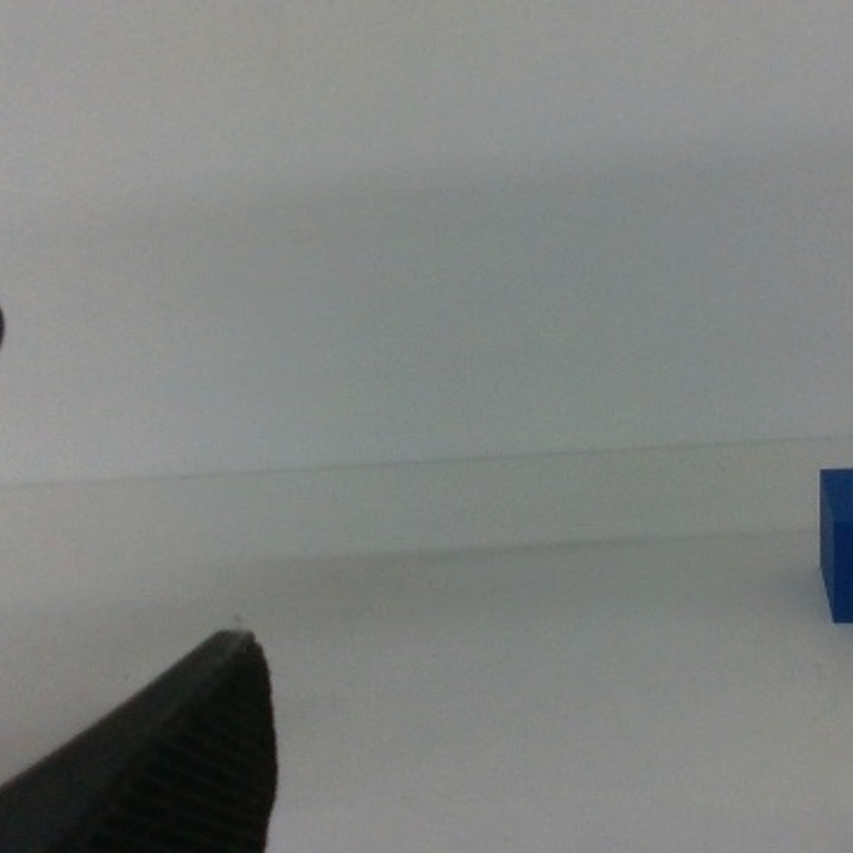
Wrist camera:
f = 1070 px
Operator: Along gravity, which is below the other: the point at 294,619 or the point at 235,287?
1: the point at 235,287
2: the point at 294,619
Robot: 2
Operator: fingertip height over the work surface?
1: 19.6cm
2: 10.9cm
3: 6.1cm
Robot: 1
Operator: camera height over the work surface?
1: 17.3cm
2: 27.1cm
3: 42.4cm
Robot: 2
